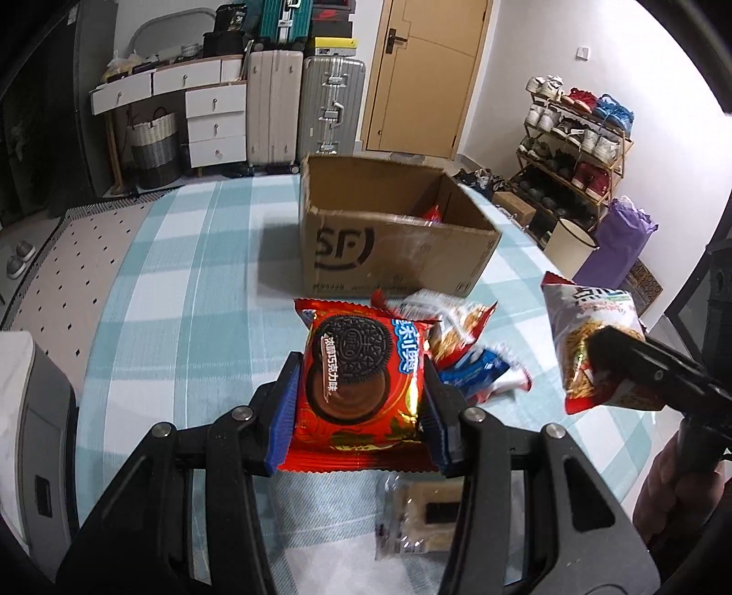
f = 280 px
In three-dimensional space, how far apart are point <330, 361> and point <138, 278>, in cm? 31.2 cm.
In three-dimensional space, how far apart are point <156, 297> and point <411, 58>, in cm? 223.1 cm.
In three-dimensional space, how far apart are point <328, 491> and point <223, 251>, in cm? 29.3 cm.
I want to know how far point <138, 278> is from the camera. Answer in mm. 268 mm.
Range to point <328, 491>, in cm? 16.1 cm.
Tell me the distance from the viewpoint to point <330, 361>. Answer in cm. 9.8 cm.
